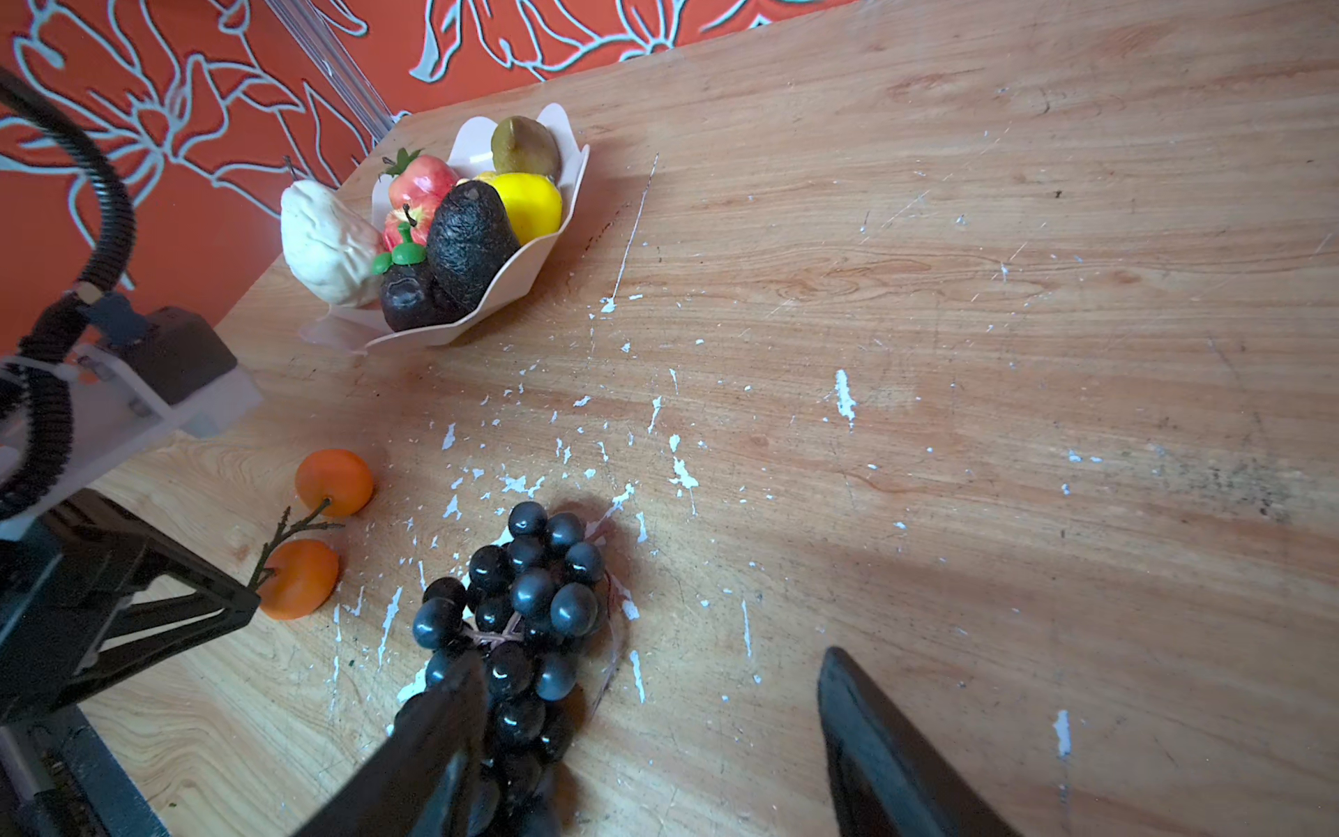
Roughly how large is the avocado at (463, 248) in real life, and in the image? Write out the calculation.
True span ~ 6.2 cm
Opposite edges: (440, 281), (500, 197)
Span in the image = sqrt((500 - 440)**2 + (281 - 197)**2) = 103 px
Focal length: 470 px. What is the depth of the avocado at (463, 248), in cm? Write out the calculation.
Distance from the camera = focal length * true span / span in the image = 470 * 6.2 / 103 = 28.3 cm
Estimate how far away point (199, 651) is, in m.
0.303
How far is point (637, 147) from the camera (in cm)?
44.8
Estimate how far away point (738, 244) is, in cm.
32.8
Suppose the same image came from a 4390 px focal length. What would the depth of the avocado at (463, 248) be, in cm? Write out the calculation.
Distance from the camera = focal length * true span / span in the image = 4390 * 6.2 / 103 = 264.3 cm
